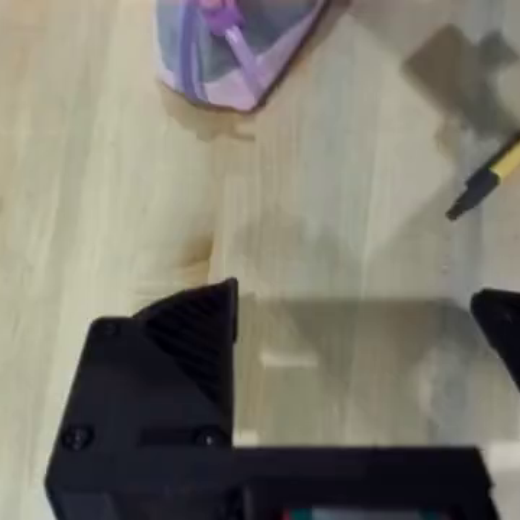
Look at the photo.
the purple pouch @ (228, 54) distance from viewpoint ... 29.6 centimetres
